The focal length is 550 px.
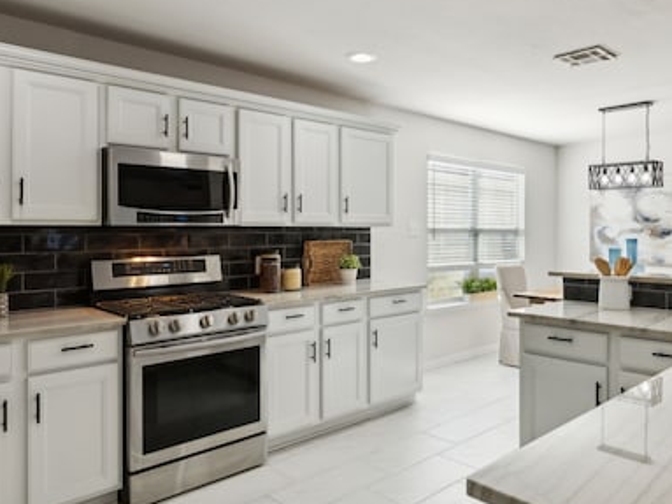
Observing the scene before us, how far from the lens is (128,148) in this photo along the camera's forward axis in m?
3.02

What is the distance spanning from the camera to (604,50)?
3095 mm

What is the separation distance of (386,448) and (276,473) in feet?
2.31

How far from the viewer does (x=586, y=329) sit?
251 centimetres

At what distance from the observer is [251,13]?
279cm

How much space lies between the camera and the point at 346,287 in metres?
4.08

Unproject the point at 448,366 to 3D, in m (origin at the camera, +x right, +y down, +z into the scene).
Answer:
(1.11, 1.11, 5.39)

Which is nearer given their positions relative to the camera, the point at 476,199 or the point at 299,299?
the point at 299,299

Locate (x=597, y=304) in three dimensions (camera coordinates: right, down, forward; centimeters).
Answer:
(148, 30, 302)

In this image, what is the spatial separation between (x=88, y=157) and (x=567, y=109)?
152 inches

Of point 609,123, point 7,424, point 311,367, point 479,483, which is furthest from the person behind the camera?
point 609,123

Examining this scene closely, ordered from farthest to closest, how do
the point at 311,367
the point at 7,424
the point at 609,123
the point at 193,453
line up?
the point at 609,123
the point at 311,367
the point at 193,453
the point at 7,424

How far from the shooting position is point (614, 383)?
2.43m

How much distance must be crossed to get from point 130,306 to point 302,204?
1.31 metres

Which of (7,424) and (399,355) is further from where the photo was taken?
(399,355)

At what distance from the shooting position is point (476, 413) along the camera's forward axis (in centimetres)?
405

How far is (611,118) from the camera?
5.12 m

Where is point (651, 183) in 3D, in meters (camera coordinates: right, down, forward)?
(2.67, -0.58, 4.42)

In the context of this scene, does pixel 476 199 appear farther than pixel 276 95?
Yes

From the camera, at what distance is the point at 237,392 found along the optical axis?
126 inches

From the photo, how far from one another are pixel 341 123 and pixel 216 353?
189cm

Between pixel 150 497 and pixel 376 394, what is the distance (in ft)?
5.32

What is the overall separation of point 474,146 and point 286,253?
2.60m
